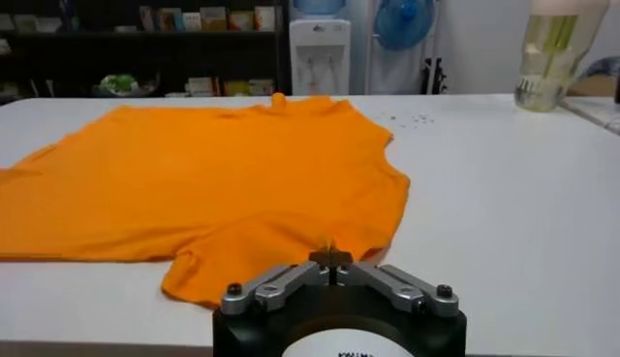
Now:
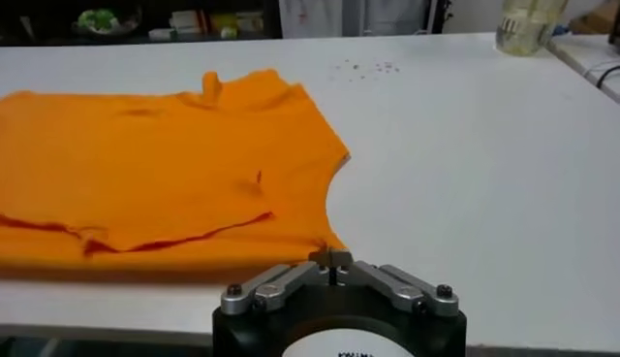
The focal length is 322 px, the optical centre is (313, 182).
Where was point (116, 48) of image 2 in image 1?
[158, 100]
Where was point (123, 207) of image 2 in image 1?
[203, 231]
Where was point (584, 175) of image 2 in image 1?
out of view
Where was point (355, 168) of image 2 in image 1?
[423, 200]
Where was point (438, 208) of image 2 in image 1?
[517, 233]
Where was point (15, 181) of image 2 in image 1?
[85, 209]
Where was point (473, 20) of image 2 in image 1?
[464, 92]
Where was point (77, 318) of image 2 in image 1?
[179, 337]
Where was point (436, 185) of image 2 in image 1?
[507, 214]
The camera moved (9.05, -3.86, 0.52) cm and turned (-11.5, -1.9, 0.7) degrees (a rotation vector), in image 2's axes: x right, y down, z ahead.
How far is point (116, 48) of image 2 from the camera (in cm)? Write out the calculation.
Match in image 1: (158, 100)
Lens distortion: small
Without the rotation = (158, 100) rotated by (11.5, 1.9, -0.7) degrees = (159, 30)
Disparity in x = 159 − 116 = 43 px
Pixels from centre = 159 − 313 = -154 px
Depth = (focal length × move right − pixels from centre × move ahead) ÷ disparity = (322 × 9.05 − (-154) × 0.52) ÷ 43 = (2914.1 − (-80.08)) ÷ 43 = 2994.18 ÷ 43 = 69.6 cm
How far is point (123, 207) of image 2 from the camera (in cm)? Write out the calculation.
Match in image 1: (203, 231)
Lens distortion: small
Without the rotation = (203, 231) rotated by (11.5, 1.9, -0.7) degrees = (216, 167)
Disparity in x = 216 − 123 = 93 px
Pixels from centre = 216 − 313 = -97 px
Depth = (focal length × move right − pixels from centre × move ahead) ÷ disparity = (322 × 9.05 − (-97) × 0.52) ÷ 93 = (2914.1 − (-50.44)) ÷ 93 = 2964.54 ÷ 93 = 31.9 cm
